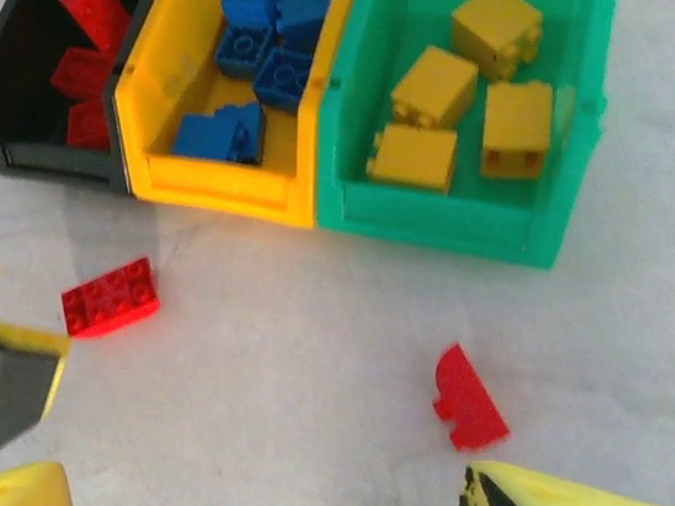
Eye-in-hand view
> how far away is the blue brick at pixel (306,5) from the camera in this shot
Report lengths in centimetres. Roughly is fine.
about 36 centimetres
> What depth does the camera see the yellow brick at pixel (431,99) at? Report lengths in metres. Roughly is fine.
about 0.31 metres
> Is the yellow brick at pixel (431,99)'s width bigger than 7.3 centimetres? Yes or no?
no
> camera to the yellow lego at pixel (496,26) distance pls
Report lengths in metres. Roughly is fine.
about 0.32 metres
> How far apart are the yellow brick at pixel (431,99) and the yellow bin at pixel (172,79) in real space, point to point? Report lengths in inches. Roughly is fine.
about 6 inches
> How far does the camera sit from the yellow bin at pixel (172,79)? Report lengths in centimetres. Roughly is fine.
about 36 centimetres
